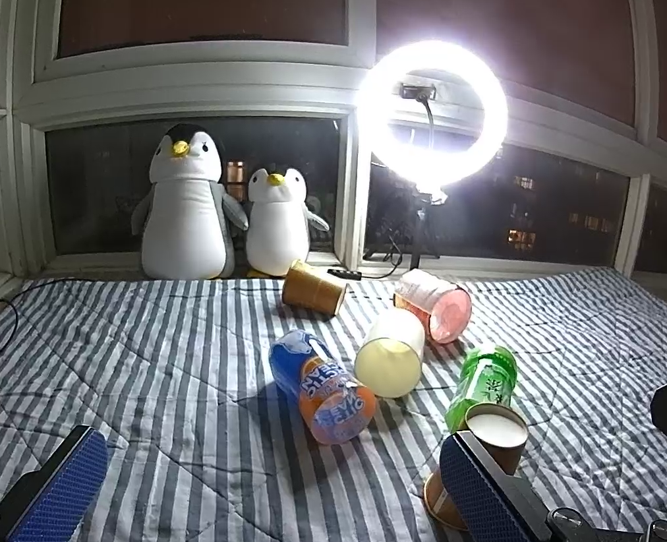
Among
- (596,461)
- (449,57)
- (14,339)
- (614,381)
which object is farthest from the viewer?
(449,57)

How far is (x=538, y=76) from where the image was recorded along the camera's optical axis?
0.834m

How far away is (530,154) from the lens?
916 mm

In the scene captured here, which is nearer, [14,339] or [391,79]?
[14,339]

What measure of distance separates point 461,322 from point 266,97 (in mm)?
530

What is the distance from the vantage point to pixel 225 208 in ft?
2.396

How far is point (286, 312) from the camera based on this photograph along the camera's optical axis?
0.619m

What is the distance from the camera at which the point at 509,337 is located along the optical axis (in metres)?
0.597

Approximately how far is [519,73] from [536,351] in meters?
0.665

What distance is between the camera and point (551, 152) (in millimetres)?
882

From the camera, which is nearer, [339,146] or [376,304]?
[376,304]

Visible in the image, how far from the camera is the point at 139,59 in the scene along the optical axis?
646mm

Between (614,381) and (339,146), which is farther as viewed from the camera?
(339,146)

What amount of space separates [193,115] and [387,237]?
0.475m

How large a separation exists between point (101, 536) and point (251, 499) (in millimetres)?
126

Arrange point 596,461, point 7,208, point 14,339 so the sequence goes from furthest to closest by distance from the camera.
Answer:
point 7,208 > point 14,339 > point 596,461

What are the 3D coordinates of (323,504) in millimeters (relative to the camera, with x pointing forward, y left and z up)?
(288, 3, -187)

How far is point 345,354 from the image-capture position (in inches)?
20.53

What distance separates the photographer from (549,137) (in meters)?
0.856

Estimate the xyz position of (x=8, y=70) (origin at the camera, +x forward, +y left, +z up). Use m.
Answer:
(0.558, 0.640, 0.443)

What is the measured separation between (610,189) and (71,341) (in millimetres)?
1364

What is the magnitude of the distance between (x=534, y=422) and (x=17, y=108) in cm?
104.3

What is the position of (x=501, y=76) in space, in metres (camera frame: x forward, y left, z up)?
(0.821, -0.406, 0.458)
